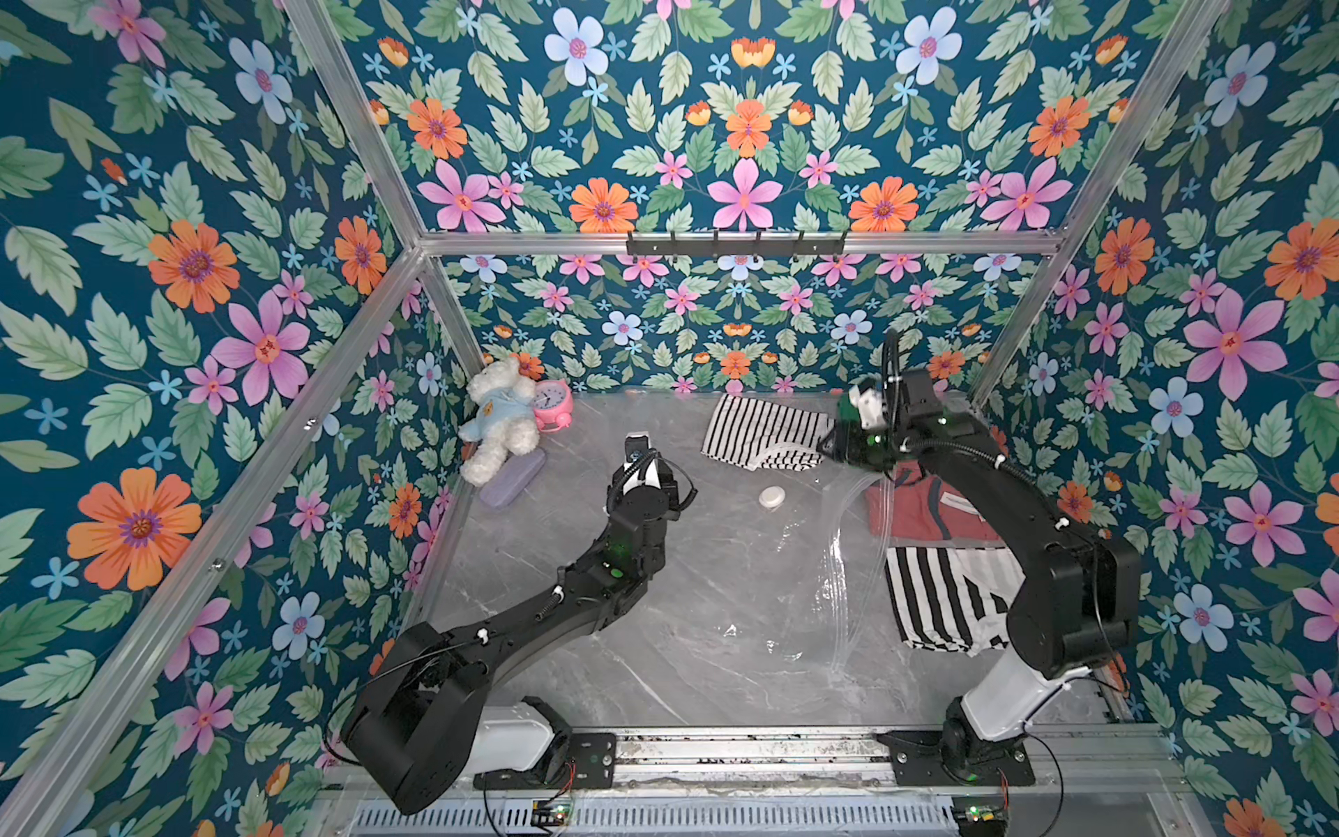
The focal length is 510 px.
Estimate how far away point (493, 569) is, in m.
0.954
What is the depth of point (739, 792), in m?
0.729
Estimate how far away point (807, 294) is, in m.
1.058
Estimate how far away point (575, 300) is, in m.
1.064
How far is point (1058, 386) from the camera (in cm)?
99.9
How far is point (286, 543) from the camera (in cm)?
69.4
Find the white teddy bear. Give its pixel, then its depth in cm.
(504, 419), 107.8 cm
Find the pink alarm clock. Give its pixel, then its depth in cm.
(553, 398), 118.6 cm
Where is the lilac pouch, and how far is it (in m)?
(517, 468), 1.052 m
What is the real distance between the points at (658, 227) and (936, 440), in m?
0.630
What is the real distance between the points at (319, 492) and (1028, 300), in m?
1.301
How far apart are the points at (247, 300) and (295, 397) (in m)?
0.129
